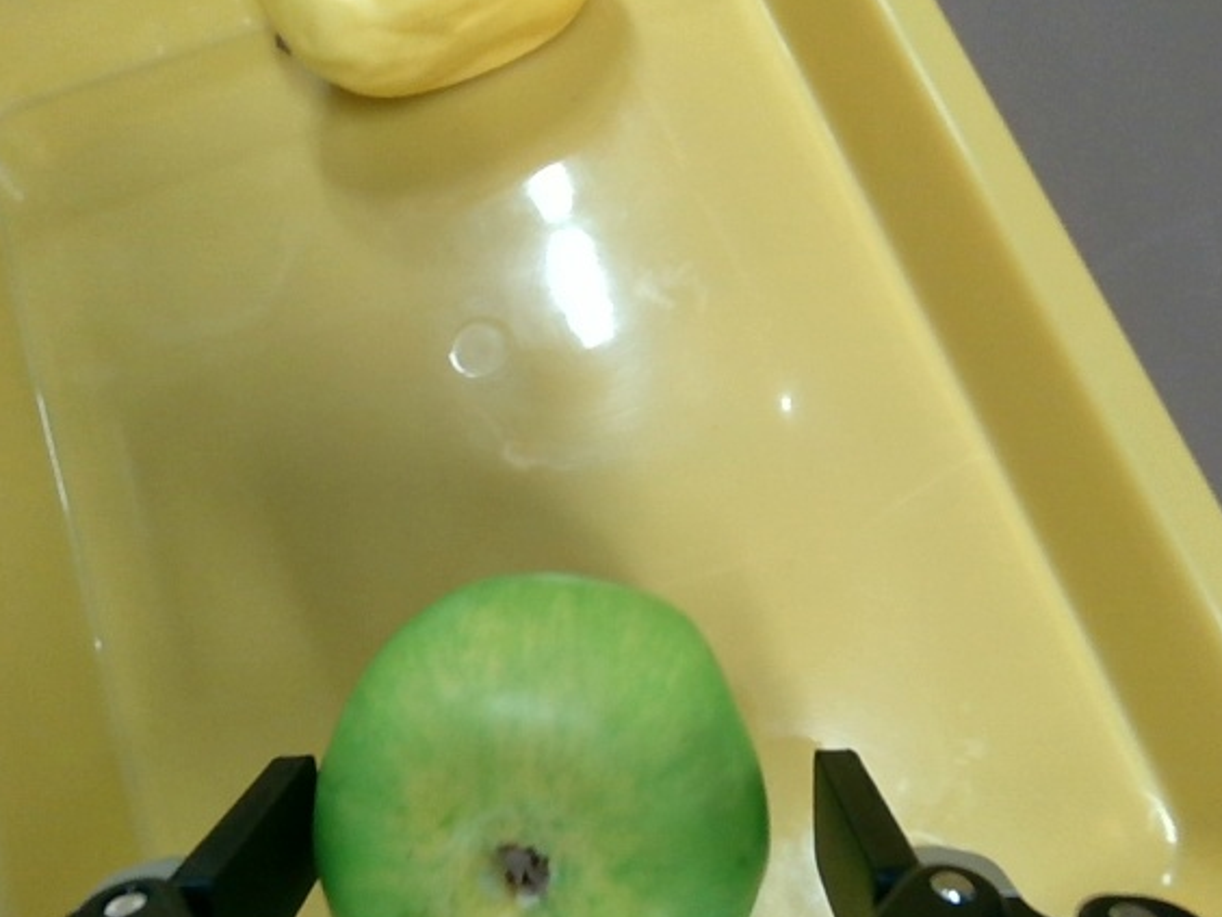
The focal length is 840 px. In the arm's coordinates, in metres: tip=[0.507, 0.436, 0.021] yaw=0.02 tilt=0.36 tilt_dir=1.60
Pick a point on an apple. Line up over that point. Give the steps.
Apple: pixel (542, 796)
Spot straight below the gripper: (567, 768)
Gap right in the image ≈ 0.000 m
Gap up in the image ≈ 0.001 m
Image right, in the arm's axes = (cos(yaw), sin(yaw)) = (cos(0.02), sin(0.02)) = (1.000, 0.020)
Image up, in the arm's axes = (-sin(yaw), cos(yaw)) = (-0.020, 1.000)
Move = gap right * image right + gap up * image up = 0.000 * (1.000, 0.020) + 0.001 * (-0.020, 1.000) = (0.000, 0.001) m
Goal = tip + move = (0.507, 0.436) + (0.000, 0.001) = (0.507, 0.437) m
Distance to move = sqrt(0.000^2 + 0.001^2) = 0.001 m
Lined up to begin with (within 0.02 m)? 0.001 < 0.02, so yes
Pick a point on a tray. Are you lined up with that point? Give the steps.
Tray: pixel (707, 306)
Spot straight below the gripper: (567, 768)
Gap right in the image ≈ 0.033 m
Gap up in the image ≈ 0.106 m
Image right, in the arm's axes = (cos(yaw), sin(yaw)) = (cos(0.02), sin(0.02)) = (1.000, 0.020)
Image up, in the arm's axes = (-sin(yaw), cos(yaw)) = (-0.020, 1.000)
Move = gap right * image right + gap up * image up = 0.033 * (1.000, 0.020) + 0.106 * (-0.020, 1.000) = (0.031, 0.107) m
Goal = tip + move = (0.507, 0.436) + (0.031, 0.107) = (0.538, 0.543) m
Distance to move = sqrt(0.031^2 + 0.107^2) = 0.111 m
Lined up (within 0.02 m)? 0.111 >= 0.02, so no
